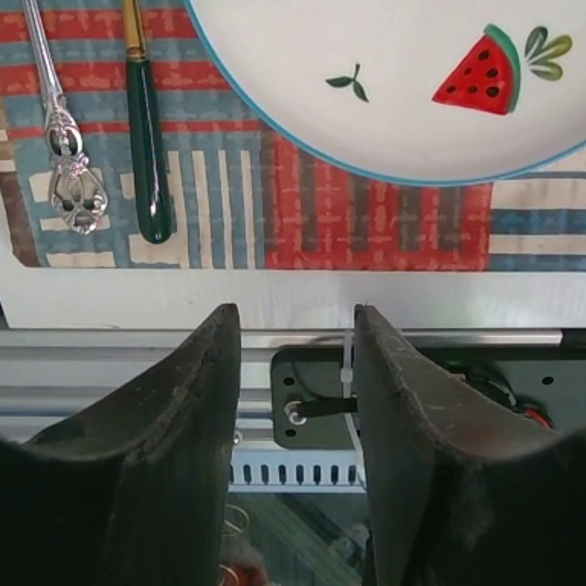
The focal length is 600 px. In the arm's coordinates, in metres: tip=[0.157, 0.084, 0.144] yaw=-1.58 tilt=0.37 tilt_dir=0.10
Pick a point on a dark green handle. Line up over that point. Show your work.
Dark green handle: at (154, 211)
Spot straight below the gripper: (308, 161)
Gap right in the image: about -0.070 m
Gap up in the image: about -0.029 m
Image right, in the arm's axes = (cos(yaw), sin(yaw)) = (cos(-1.58), sin(-1.58)) = (-0.009, -1.000)
Image up, in the arm's axes = (-sin(yaw), cos(yaw)) = (1.000, -0.009)
Move = gap right * image right + gap up * image up = -0.070 * (-0.009, -1.000) + (-0.029) * (1.000, -0.009) = (-0.028, 0.070) m
Goal = tip + move = (0.157, 0.084) + (-0.028, 0.070) = (0.129, 0.154) m
Distance to move = sqrt((-0.028)^2 + 0.070^2) = 0.075 m
Lined up before moving (within 0.02 m)? 0.075 >= 0.02, so no
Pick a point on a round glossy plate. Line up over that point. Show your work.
Round glossy plate: at (432, 29)
Spot straight below the gripper: (308, 161)
Gap right in the image: about 0.049 m
Gap up in the image: about 0.049 m
Image right, in the arm's axes = (cos(yaw), sin(yaw)) = (cos(-1.58), sin(-1.58)) = (-0.009, -1.000)
Image up, in the arm's axes = (-sin(yaw), cos(yaw)) = (1.000, -0.009)
Move = gap right * image right + gap up * image up = 0.049 * (-0.009, -1.000) + 0.049 * (1.000, -0.009) = (0.049, -0.049) m
Goal = tip + move = (0.157, 0.084) + (0.049, -0.049) = (0.206, 0.035) m
Distance to move = sqrt(0.049^2 + (-0.049)^2) = 0.069 m
Lined up before moving (within 0.02 m)? 0.069 >= 0.02, so no
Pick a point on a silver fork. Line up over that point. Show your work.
Silver fork: at (77, 196)
Spot straight below the gripper: (308, 161)
Gap right in the image: about -0.107 m
Gap up in the image: about -0.024 m
Image right, in the arm's axes = (cos(yaw), sin(yaw)) = (cos(-1.58), sin(-1.58)) = (-0.009, -1.000)
Image up, in the arm's axes = (-sin(yaw), cos(yaw)) = (1.000, -0.009)
Move = gap right * image right + gap up * image up = -0.107 * (-0.009, -1.000) + (-0.024) * (1.000, -0.009) = (-0.023, 0.107) m
Goal = tip + move = (0.157, 0.084) + (-0.023, 0.107) = (0.134, 0.191) m
Distance to move = sqrt((-0.023)^2 + 0.107^2) = 0.109 m
Lined up before moving (within 0.02 m)? 0.109 >= 0.02, so no
